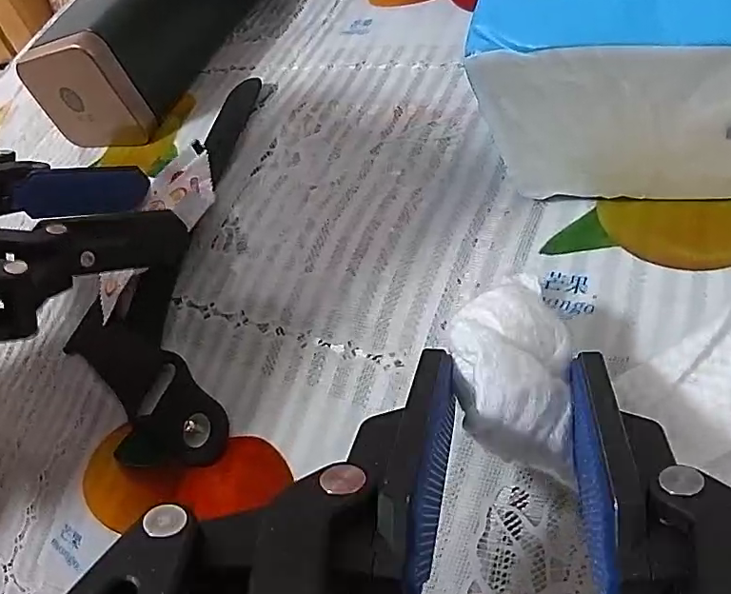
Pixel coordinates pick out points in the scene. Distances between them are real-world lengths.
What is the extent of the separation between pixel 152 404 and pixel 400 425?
0.366 ft

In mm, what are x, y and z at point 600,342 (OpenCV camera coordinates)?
(56, 12, 133)

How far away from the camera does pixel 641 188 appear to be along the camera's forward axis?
14.4 cm

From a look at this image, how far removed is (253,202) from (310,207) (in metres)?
0.026

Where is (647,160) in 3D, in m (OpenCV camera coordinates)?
(0.071, -0.034, 0.134)

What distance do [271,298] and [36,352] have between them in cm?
12.1

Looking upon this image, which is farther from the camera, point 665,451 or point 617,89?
point 617,89

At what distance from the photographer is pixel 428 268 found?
0.164m

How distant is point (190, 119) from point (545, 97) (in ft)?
0.618

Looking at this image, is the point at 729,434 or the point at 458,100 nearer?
the point at 729,434

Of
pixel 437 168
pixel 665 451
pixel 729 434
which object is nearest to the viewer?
pixel 665 451

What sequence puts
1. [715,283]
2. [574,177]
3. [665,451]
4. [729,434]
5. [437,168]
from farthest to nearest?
[437,168] > [574,177] > [715,283] > [729,434] > [665,451]

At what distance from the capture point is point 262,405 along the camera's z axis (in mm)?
164

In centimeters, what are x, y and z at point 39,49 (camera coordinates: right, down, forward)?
(-17.3, -11.3, 24.5)

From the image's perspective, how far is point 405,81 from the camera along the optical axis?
0.217m

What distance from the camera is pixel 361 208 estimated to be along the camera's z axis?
187mm

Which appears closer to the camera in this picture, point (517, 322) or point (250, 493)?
point (517, 322)

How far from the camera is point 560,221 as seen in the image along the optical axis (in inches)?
6.13

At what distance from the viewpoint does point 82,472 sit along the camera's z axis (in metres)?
0.178

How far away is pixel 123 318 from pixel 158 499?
0.229ft

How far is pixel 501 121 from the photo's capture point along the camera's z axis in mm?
139

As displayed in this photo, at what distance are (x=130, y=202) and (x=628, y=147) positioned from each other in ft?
0.613

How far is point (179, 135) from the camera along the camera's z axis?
0.258 m
